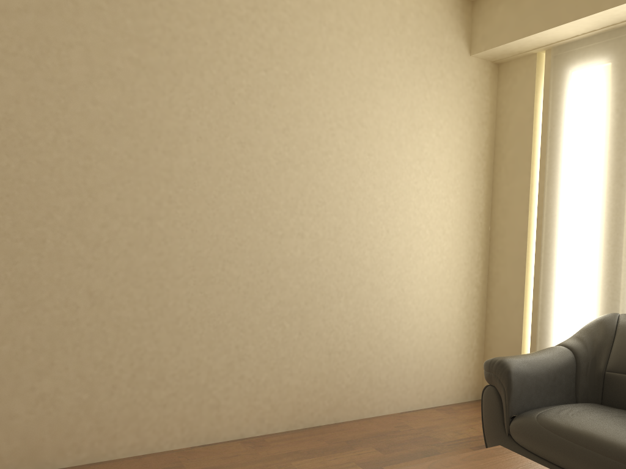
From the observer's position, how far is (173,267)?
2.99 metres

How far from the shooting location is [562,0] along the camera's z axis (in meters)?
3.36

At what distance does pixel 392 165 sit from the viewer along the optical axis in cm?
371

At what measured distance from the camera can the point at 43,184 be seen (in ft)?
8.74

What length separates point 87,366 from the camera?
279 centimetres

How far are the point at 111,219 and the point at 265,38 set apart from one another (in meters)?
1.38

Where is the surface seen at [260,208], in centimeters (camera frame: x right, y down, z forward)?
(-31, -16, 324)

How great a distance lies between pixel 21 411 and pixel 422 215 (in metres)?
2.71

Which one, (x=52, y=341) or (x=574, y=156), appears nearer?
(x=52, y=341)

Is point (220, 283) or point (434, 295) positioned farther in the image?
point (434, 295)

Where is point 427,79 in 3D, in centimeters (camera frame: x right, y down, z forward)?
(81, -109, 383)

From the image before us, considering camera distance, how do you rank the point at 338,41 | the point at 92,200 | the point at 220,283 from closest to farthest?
the point at 92,200, the point at 220,283, the point at 338,41

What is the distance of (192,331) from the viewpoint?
3.06 m

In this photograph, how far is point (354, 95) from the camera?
11.6 ft

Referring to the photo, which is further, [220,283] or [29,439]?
[220,283]

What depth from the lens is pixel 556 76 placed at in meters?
3.70

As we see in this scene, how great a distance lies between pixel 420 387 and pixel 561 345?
1147 millimetres

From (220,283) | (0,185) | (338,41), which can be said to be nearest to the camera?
(0,185)

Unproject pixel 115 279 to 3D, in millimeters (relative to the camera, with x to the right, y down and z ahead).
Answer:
(-1035, 236, 2847)

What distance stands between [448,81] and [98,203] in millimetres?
2560

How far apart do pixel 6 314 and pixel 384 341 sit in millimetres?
2294

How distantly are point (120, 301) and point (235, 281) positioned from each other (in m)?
0.65

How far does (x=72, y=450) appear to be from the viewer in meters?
2.77
